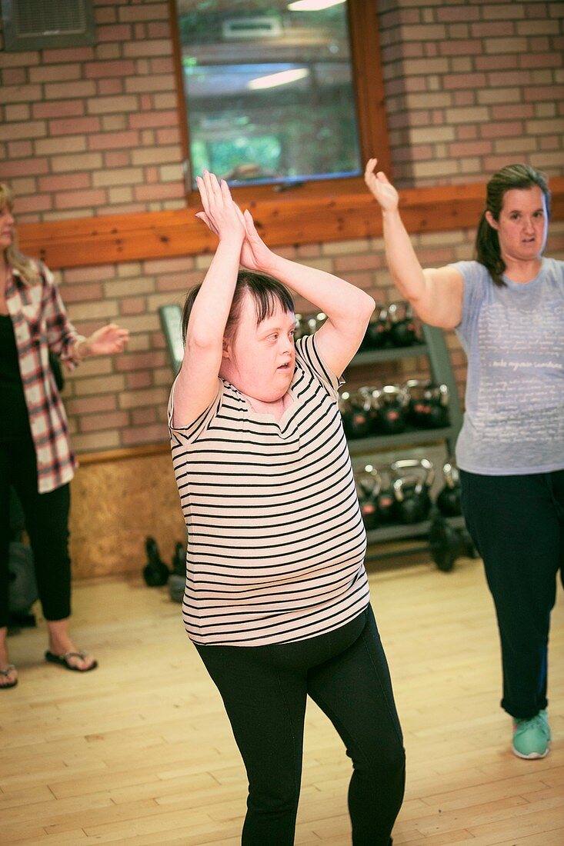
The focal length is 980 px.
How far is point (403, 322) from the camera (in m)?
5.109
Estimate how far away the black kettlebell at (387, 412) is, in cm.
492.2
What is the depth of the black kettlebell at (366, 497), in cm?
477.0
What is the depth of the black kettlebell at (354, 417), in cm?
489.1
